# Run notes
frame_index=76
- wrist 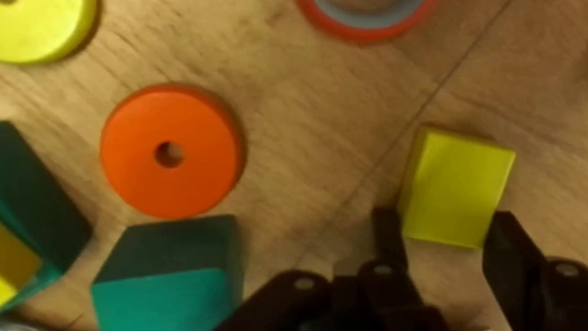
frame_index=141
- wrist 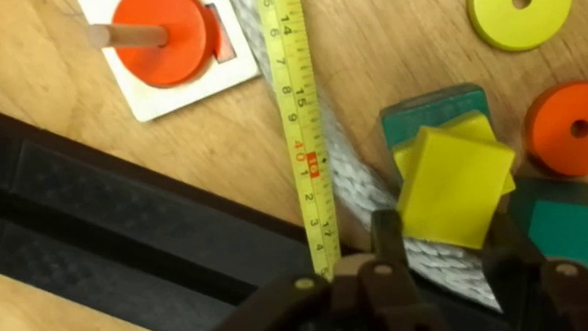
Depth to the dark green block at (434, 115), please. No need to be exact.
About 185 millimetres.
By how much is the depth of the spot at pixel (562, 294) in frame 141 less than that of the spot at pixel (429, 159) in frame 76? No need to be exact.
41 millimetres.
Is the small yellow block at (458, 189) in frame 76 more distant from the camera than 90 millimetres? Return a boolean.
True
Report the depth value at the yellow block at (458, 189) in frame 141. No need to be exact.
About 160 millimetres.
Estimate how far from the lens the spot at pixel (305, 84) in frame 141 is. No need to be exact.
About 195 millimetres.
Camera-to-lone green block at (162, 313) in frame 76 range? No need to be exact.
About 136 millimetres.
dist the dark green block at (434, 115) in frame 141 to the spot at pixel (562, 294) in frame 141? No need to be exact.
About 88 millimetres.
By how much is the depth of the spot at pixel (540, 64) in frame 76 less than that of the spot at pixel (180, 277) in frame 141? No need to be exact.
78 millimetres.
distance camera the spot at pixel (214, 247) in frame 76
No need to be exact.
About 145 millimetres.
